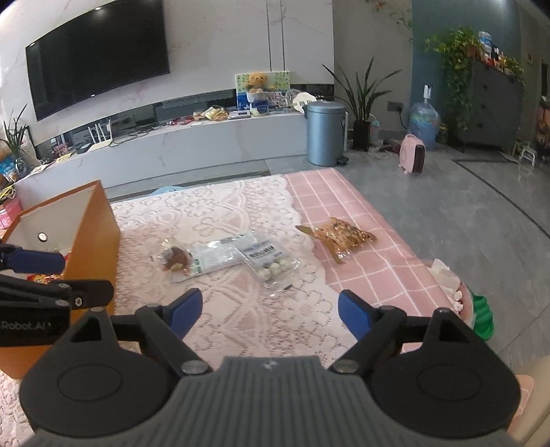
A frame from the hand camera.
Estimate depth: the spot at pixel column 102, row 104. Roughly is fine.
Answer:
1.5 m or so.
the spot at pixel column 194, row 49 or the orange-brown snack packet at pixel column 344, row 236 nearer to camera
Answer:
The orange-brown snack packet at pixel column 344, row 236 is closest.
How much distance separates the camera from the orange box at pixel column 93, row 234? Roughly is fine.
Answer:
Looks like 0.3 m.
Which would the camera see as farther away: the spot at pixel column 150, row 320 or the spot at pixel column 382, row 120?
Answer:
It's the spot at pixel column 382, row 120.
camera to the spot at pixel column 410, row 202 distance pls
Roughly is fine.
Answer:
Somewhere near 1.2 m.
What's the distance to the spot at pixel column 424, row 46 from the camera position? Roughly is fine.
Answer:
Around 1.6 m.
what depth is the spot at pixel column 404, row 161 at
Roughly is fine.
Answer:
Estimated at 1.5 m.
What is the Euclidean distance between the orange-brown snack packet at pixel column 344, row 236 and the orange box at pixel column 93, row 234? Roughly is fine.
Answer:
Just about 0.4 m.
